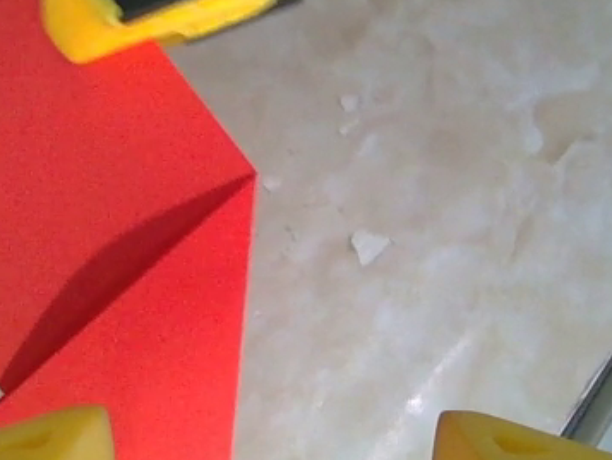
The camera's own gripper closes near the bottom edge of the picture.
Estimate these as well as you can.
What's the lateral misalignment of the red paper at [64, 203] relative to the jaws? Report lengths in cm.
6.0 to the left
